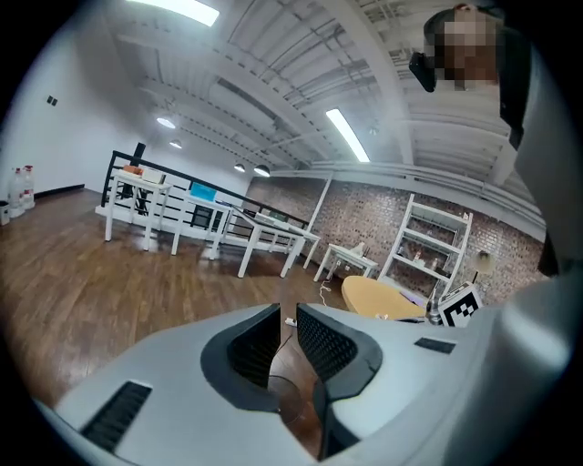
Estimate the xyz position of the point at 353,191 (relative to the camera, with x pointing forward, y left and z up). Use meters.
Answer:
(3.083, -1.557, 1.004)

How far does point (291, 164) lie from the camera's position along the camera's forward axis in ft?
15.115

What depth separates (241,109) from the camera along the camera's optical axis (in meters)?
2.143

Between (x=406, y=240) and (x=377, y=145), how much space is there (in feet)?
6.269

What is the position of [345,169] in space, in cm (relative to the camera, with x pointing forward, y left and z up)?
(331.3, -148.7, 167.7)

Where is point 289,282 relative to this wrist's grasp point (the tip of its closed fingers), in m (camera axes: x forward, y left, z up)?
(1.882, 0.009, -0.686)

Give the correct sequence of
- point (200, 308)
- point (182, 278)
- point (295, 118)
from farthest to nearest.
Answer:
point (295, 118)
point (182, 278)
point (200, 308)

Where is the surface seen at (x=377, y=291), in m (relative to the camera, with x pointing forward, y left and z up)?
(0.677, -0.504, -0.336)

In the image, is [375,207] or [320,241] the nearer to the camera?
[375,207]

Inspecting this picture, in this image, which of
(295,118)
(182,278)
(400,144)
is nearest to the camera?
(182,278)

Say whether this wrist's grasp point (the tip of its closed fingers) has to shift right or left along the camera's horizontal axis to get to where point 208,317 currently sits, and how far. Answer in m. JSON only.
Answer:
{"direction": "left", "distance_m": 0.628}

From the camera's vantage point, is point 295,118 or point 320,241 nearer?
point 295,118

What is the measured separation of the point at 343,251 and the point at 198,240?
7.932 feet

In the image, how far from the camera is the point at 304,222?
3.665 m

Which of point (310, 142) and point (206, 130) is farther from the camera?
point (206, 130)

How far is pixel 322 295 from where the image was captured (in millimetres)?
1949

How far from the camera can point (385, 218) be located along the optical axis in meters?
2.454

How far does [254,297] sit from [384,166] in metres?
3.064

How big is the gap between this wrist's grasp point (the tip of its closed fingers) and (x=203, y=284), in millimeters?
1455

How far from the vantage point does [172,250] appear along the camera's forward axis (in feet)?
4.463

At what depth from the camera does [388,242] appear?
234.2cm

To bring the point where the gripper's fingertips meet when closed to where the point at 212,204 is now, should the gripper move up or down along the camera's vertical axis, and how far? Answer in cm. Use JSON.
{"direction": "up", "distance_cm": 39.0}

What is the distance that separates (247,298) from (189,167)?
542.1cm

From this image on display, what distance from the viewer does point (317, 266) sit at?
3.361 metres

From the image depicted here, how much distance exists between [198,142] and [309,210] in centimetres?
488.5

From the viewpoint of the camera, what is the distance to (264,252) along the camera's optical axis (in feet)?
9.586

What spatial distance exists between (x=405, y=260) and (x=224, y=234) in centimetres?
296.1
